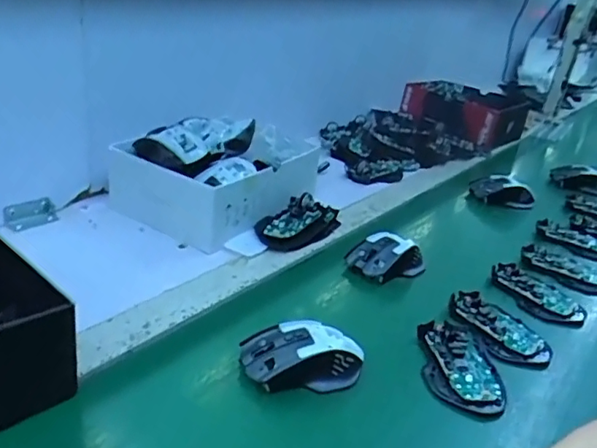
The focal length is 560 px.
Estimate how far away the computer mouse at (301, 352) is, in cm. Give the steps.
Opposite edges: (239, 355), (364, 357)
Physical span ≈ 11.3 cm
Span in the image = √((364 − 239)² + (357 − 355)²) = 125 px
Distance from the camera = focal length × physical span / span in the image = 560 × 11.3 / 125 = 50.6 cm
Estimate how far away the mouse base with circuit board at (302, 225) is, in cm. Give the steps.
Opposite edges: (269, 249), (330, 206)
Physical span ≈ 10.2 cm
Span in the image = √((330 − 269)² + (249 − 206)²) = 75 px
Distance from the camera = focal length × physical span / span in the image = 560 × 10.2 / 75 = 76.2 cm
